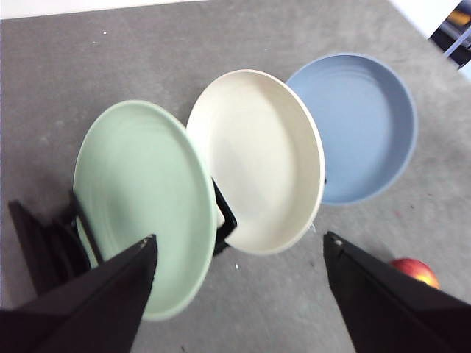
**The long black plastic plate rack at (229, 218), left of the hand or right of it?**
To grasp the long black plastic plate rack at (229, 218), the jaws have to slide left.

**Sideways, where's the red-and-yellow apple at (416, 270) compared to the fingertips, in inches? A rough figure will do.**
Relative to the jaws, the side-to-side position of the red-and-yellow apple at (416, 270) is 9 in right.

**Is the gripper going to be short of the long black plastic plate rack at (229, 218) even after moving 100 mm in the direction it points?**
Yep.

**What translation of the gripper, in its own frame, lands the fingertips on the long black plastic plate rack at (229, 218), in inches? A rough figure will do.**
The fingertips will meet the long black plastic plate rack at (229, 218) after a gripper-frame move of 1 in left, 4 in down and 9 in forward.

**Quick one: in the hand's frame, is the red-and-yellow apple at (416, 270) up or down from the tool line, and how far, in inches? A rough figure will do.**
For the arm to point straight at the red-and-yellow apple at (416, 270), its up/down shift in the tool frame is 7 in down.

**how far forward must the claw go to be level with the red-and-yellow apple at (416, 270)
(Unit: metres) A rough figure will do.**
The forward offset of the red-and-yellow apple at (416, 270) from the gripper's fingertips along the tool axis is 0.24 m.

